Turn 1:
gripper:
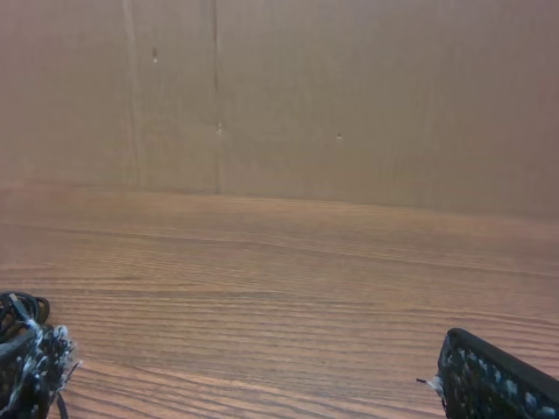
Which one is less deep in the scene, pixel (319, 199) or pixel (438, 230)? pixel (438, 230)
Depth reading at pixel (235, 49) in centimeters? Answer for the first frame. approximately 56.2 centimetres
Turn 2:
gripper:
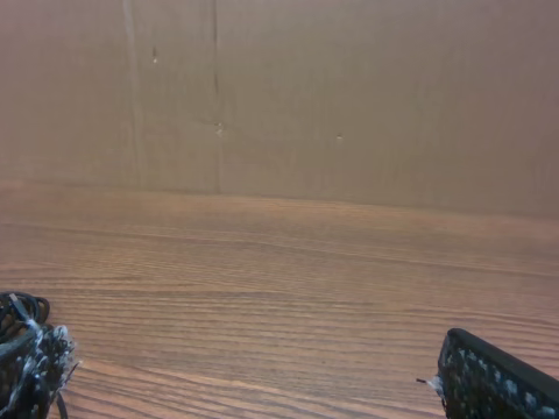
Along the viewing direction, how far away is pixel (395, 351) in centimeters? approximately 34.5 centimetres
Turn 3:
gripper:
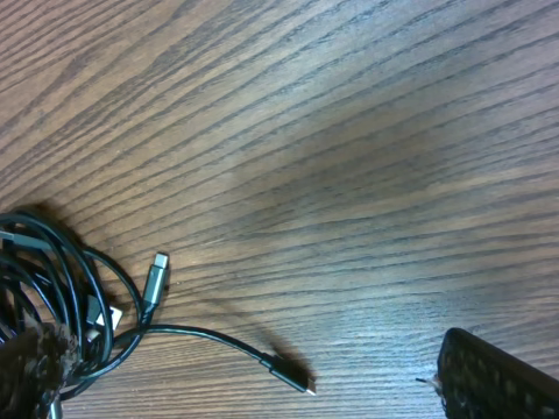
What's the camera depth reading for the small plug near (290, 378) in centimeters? approximately 21.5 centimetres
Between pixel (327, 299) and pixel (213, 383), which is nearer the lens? pixel (327, 299)
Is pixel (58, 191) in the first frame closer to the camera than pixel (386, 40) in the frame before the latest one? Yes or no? no
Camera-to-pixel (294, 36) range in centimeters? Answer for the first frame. approximately 54.5 centimetres
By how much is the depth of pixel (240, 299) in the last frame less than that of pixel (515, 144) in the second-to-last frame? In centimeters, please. 36.0 centimetres
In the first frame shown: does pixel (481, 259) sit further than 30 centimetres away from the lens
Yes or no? yes
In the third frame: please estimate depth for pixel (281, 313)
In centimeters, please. approximately 21.3 centimetres
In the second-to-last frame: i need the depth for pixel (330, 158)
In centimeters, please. approximately 61.4 centimetres
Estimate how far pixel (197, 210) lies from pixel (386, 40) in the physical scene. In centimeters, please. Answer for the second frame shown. approximately 37.2 centimetres
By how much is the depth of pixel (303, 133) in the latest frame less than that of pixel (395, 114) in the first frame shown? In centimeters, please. 39.2 centimetres
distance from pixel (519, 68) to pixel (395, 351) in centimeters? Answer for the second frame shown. approximately 43.6 centimetres
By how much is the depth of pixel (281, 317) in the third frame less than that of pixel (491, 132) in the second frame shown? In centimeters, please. 35.9 centimetres
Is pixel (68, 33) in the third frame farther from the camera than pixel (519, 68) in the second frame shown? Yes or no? no
